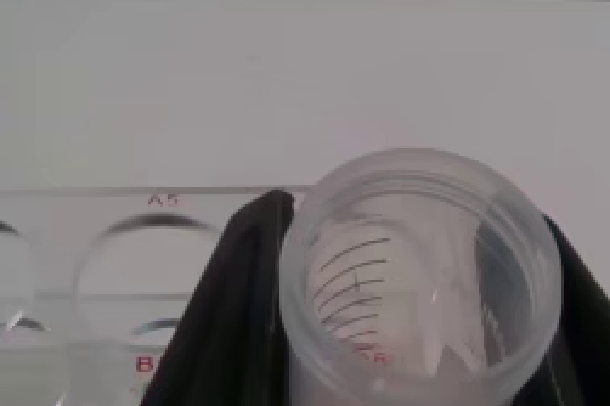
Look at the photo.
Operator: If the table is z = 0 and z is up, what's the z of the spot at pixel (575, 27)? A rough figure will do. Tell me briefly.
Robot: Measured up from the table, the spot at pixel (575, 27) is at 0 cm.
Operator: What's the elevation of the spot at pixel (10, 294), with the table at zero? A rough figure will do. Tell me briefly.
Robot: Measured up from the table, the spot at pixel (10, 294) is at 7 cm.
